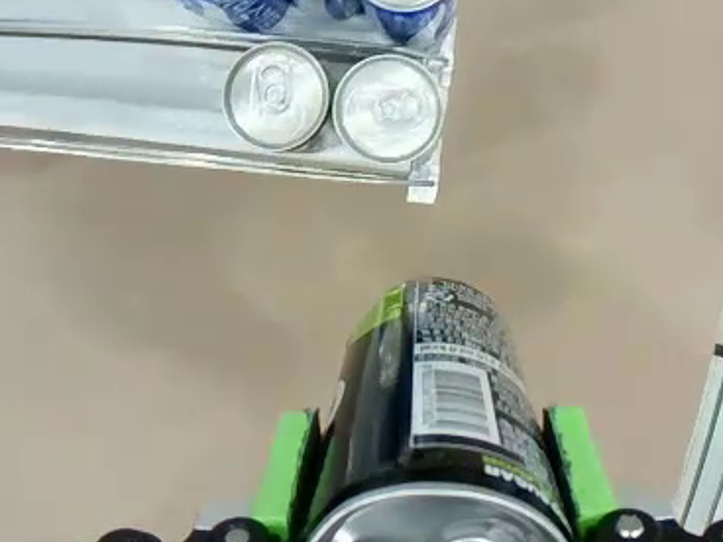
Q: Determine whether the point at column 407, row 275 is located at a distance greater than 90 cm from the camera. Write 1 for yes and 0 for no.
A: 0
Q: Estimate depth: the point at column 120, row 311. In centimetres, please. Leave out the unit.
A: 48.5
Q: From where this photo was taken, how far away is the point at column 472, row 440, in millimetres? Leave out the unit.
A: 119
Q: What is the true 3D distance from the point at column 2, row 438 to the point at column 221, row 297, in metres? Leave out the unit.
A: 0.236
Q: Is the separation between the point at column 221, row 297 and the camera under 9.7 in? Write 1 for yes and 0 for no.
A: 0
